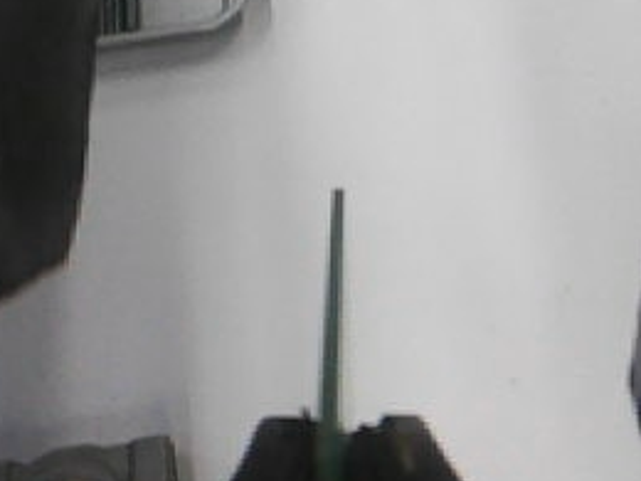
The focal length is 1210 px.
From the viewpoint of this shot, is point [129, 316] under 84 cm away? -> yes
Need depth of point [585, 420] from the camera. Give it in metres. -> 0.325 m
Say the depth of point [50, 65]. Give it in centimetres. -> 12.9 cm
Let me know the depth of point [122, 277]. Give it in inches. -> 14.1 in
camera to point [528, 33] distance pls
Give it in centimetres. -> 38.3 cm
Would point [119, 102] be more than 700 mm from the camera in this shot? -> no
